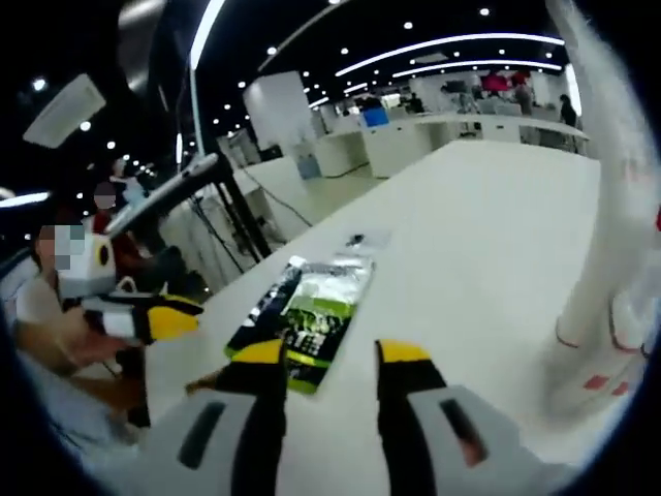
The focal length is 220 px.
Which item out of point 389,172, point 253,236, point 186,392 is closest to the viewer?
point 186,392

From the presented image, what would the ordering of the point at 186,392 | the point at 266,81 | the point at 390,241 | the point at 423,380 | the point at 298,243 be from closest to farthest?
the point at 423,380 → the point at 186,392 → the point at 390,241 → the point at 298,243 → the point at 266,81

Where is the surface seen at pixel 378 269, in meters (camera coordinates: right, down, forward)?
(0.053, 0.025, 0.240)

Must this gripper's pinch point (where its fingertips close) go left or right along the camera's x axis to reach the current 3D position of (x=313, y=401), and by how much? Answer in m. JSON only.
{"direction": "left", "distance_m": 0.025}

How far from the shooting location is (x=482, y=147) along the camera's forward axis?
0.569 meters

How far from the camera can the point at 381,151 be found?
2.575 meters

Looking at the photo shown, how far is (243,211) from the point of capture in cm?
59.2

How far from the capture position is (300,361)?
0.166 meters

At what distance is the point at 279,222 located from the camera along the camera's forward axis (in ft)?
6.361

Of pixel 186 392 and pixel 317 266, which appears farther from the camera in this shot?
pixel 317 266

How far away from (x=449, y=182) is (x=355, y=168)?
3434 mm

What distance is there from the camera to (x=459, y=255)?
0.695 ft

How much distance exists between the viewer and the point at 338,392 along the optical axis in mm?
134

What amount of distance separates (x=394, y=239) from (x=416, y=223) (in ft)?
0.157

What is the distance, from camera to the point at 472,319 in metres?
0.145

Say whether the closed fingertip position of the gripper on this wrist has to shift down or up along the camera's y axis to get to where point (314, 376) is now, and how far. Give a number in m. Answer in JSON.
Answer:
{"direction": "down", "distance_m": 0.048}

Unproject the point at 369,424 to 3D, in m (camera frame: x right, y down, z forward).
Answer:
(0.025, 0.118, 0.107)

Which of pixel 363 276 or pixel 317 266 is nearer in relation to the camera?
pixel 363 276

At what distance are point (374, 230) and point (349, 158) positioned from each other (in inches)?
137.42

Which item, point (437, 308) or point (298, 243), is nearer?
point (437, 308)

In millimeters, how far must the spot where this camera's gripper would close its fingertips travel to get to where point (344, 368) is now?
47

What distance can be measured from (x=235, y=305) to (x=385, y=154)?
2.738m

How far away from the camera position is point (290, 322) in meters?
0.207

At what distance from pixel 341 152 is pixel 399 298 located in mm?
3578

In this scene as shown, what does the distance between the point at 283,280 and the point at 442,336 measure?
199 millimetres

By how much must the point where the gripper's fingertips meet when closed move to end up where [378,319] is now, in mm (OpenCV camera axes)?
(30, 10, 55)

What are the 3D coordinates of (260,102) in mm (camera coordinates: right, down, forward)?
(-1385, -2800, 3378)
